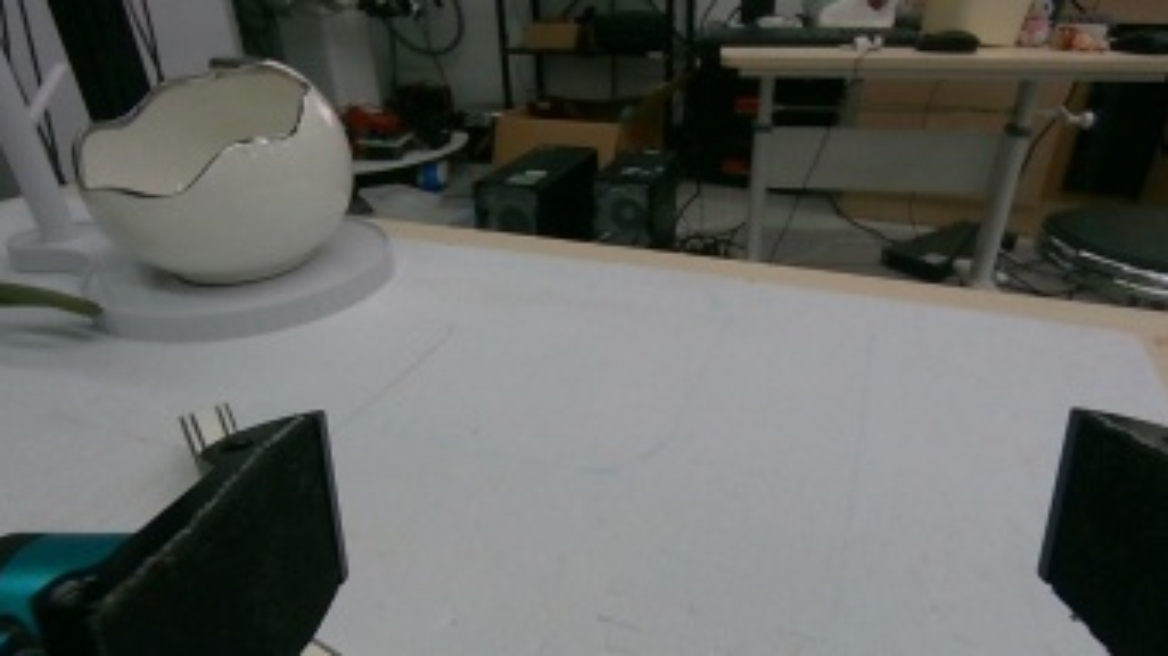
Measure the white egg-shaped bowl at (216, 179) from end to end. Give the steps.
Real span ≈ 12.9 cm
Endpoints: (90, 213), (347, 145)
Span in pixels = √((347 - 90)² + (213 - 145)²) = 266 px
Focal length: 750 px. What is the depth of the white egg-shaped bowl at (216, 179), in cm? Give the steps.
Depth = focal length · real span / span in pixels = 750 · 12.9 / 266 = 36.4 cm
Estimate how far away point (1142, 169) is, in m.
2.134
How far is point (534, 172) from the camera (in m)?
1.759
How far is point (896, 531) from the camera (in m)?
0.244
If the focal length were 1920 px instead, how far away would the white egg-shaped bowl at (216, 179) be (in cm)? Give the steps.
Depth = focal length · real span / span in pixels = 1920 · 12.9 / 266 = 93.1 cm
